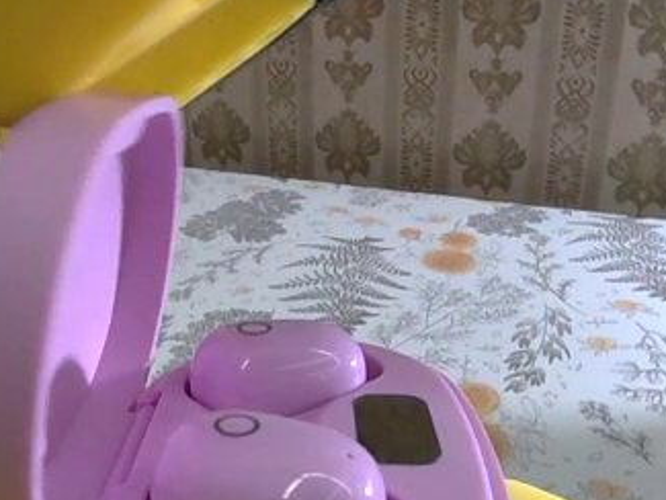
Prompt: Any idea how far the surface at (113, 130) is from the surface at (523, 162)? A rough figure will do. Tell me briefly.
Response: That's roughly 73 cm.

Prompt: The surface at (572, 218) or the surface at (318, 103), farther from camera? Tell me briefly.
Response: The surface at (318, 103) sits farther back.

Prompt: Which is at a greater distance from the camera, the surface at (287, 289) or the surface at (113, 130)? Tell me briefly.
Response: The surface at (287, 289).

Prompt: From where this photo was taken, how far away is the surface at (654, 277)? A rough figure will do. Tell me briefly.
Response: The depth is 59 cm.

